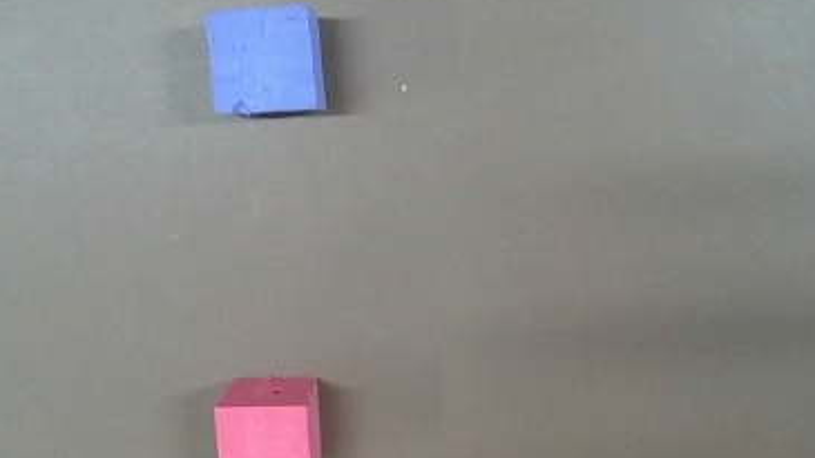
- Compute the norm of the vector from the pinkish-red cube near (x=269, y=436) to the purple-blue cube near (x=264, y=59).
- Roughly 23.5 cm.
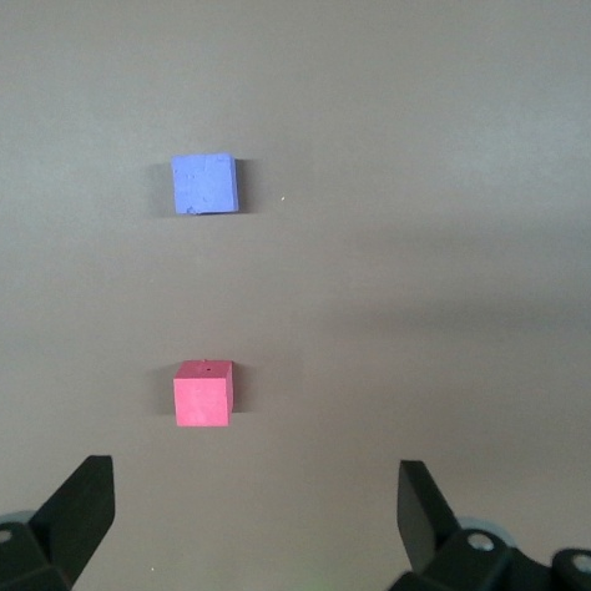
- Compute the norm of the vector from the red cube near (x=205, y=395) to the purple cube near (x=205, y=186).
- Roughly 23.2 cm.
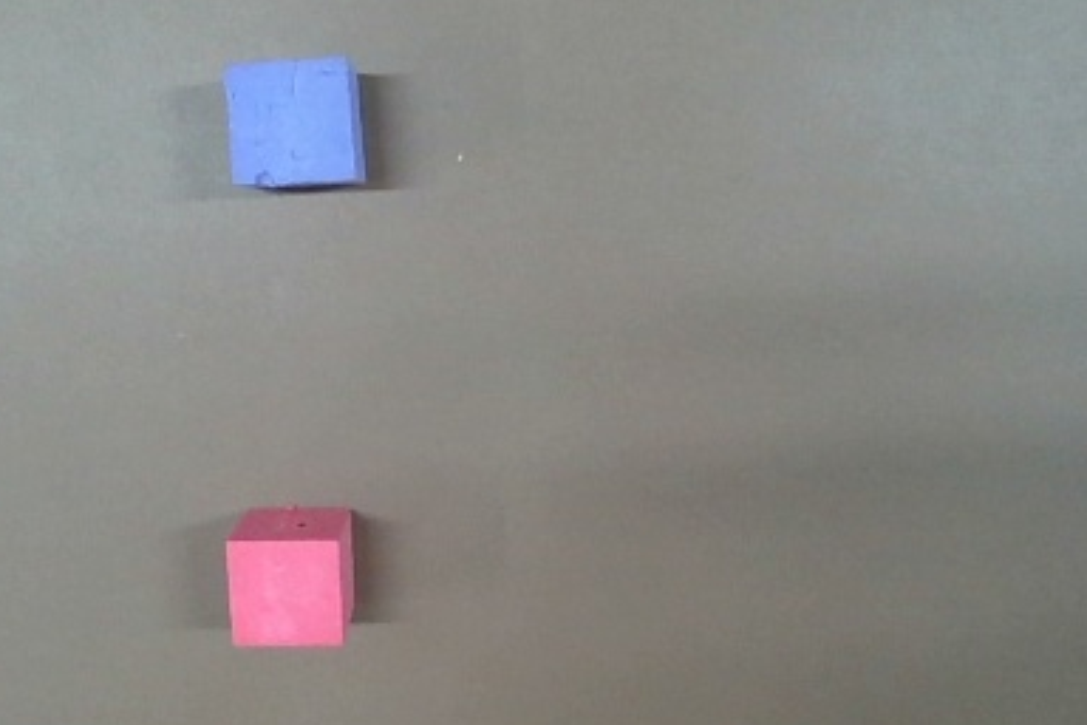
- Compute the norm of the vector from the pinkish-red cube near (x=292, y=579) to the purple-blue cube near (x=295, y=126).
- Roughly 23.3 cm.
